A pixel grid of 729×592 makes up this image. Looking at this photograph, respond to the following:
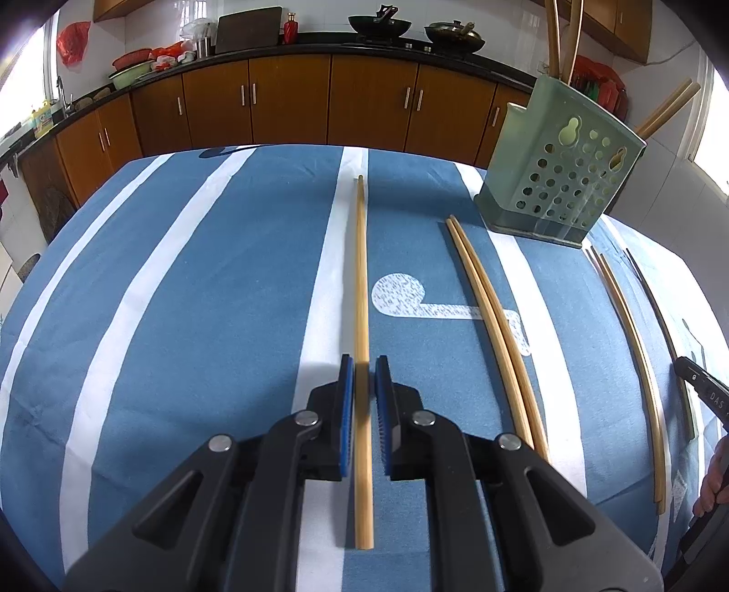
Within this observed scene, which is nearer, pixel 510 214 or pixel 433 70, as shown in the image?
pixel 510 214

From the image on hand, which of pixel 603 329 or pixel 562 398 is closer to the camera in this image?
pixel 562 398

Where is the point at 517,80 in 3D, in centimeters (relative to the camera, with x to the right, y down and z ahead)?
(75.8, -106.5, 90.4)

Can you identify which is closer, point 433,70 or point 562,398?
point 562,398

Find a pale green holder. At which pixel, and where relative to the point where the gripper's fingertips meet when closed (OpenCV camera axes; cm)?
(565, 181), offset (17.1, -13.3, 4.6)

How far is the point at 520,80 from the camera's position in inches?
37.41

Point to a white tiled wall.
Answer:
[318,17]

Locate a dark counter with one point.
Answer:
(318, 46)

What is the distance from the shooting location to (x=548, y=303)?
0.18 m

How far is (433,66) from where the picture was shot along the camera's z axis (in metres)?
0.90

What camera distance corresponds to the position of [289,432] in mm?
67

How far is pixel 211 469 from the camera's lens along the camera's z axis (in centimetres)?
5.1

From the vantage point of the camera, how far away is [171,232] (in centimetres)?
18.3

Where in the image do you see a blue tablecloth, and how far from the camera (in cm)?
(182,296), 14.7 cm

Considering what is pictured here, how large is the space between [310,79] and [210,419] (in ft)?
4.43

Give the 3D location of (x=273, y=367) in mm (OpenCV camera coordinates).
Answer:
(-44, 34, 129)

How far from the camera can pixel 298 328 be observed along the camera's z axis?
0.14m

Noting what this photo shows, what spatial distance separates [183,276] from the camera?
0.16m

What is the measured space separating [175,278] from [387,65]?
1.27m

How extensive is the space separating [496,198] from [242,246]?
8.24 inches

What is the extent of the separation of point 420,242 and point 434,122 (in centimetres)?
125.5
